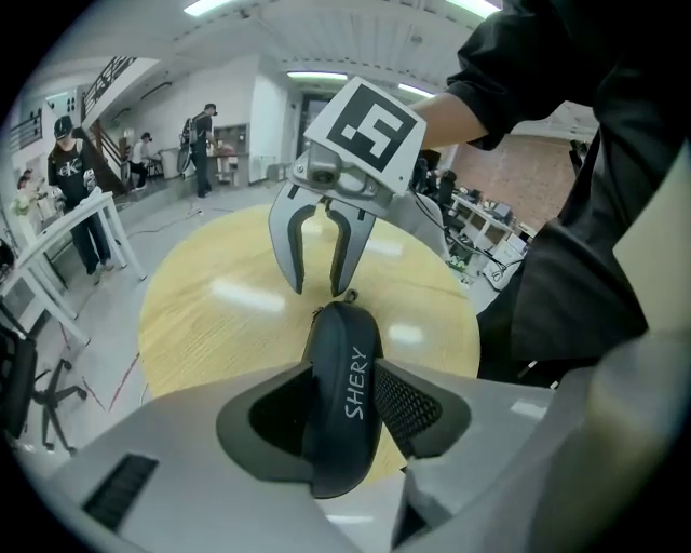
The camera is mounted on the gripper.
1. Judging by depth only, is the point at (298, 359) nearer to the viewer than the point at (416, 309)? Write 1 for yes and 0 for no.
1
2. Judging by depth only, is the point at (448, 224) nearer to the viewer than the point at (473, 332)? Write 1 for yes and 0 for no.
0
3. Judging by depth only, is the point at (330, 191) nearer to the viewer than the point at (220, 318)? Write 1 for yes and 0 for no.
1
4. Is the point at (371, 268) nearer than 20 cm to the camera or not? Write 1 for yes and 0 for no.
0
